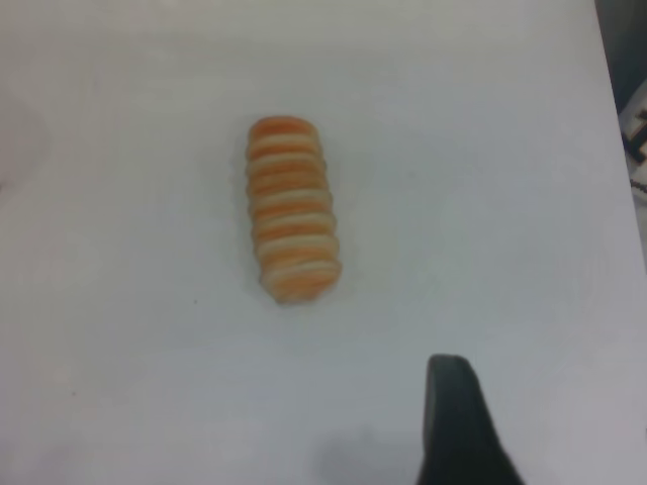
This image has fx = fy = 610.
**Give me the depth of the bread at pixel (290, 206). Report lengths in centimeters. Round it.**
roughly 44 centimeters

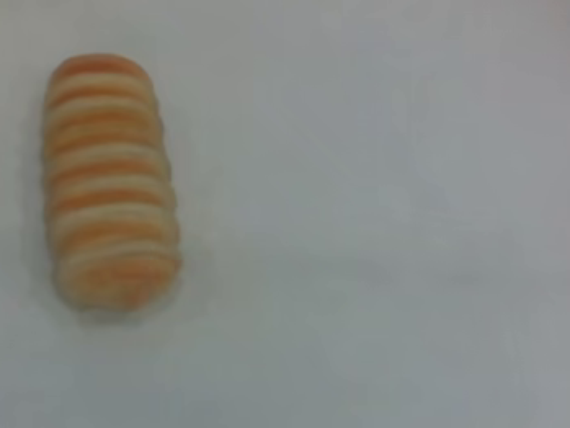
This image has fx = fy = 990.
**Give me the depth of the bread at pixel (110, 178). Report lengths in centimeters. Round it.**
roughly 46 centimeters

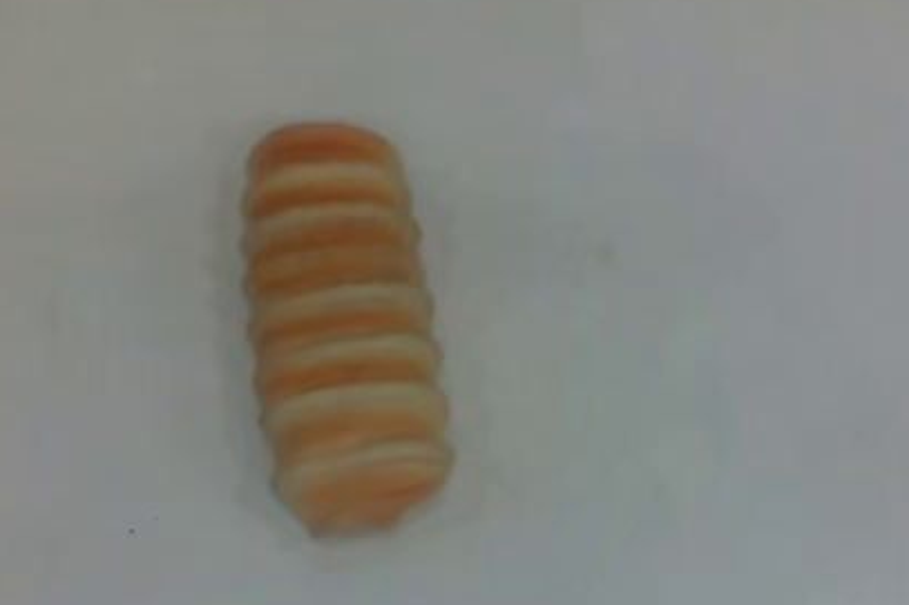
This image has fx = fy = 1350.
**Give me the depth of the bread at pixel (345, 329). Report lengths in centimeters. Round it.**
roughly 44 centimeters

